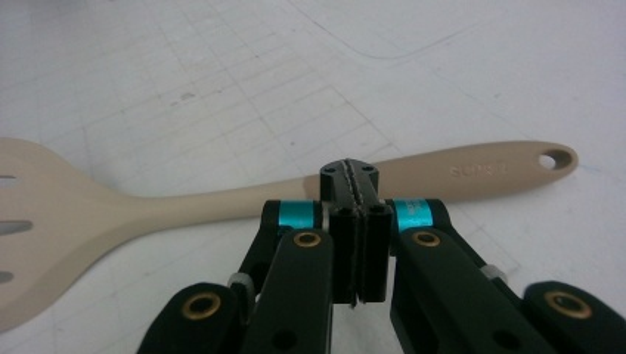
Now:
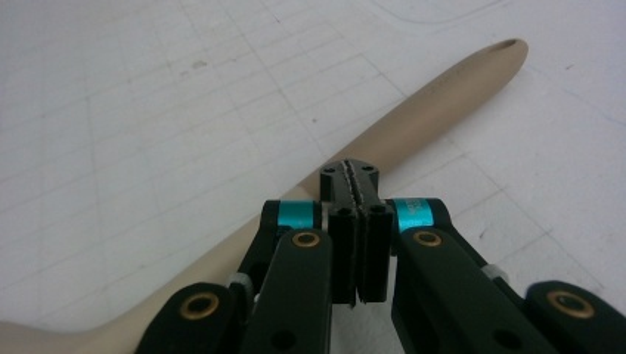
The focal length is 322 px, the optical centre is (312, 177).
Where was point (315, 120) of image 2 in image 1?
[292, 143]
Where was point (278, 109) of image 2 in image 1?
[260, 134]
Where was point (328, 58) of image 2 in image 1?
[302, 89]
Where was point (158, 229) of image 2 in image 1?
[159, 241]
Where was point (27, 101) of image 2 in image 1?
[23, 131]
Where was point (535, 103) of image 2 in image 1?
[472, 125]
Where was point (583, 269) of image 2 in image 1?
[508, 254]
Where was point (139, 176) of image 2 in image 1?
[138, 196]
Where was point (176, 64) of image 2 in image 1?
[166, 95]
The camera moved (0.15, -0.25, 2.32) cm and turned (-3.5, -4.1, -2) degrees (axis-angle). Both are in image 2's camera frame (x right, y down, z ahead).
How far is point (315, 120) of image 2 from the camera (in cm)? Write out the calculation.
Same point in image 1: (292, 143)
Lens distortion: small
Corrected for the turn = (292, 143) rotated by (3.5, 4.1, 2) degrees = (317, 123)
Disparity in y = 123 − 120 = 3 px, too small to triangulate
Estimated depth ≈ 14.8 cm
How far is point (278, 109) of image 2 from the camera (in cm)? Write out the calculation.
Same point in image 1: (260, 134)
Lens distortion: small
Corrected for the turn = (260, 134) rotated by (3.5, 4.1, 2) degrees = (285, 113)
Disparity in x = 285 − 278 = 7 px, too small to triangulate
Estimated depth ≈ 15.4 cm
